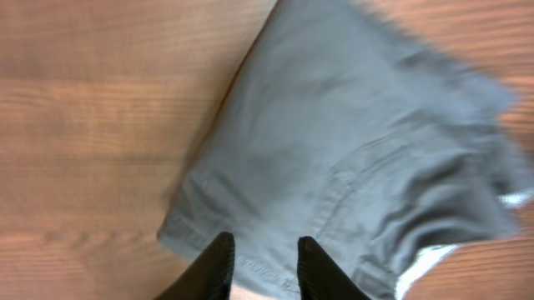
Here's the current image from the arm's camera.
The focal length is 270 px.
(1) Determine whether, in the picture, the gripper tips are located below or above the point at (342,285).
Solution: The gripper tips appear above the point at (342,285) in the picture.
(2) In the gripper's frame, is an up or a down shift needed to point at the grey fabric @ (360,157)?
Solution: For pointing at the grey fabric @ (360,157), the required vertical shift in gripper coordinates is down.
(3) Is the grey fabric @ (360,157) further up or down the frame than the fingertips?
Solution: The grey fabric @ (360,157) is further up in the frame.
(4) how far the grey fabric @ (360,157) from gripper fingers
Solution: The grey fabric @ (360,157) is located 20.4 centimeters from the end effector's fingertips.
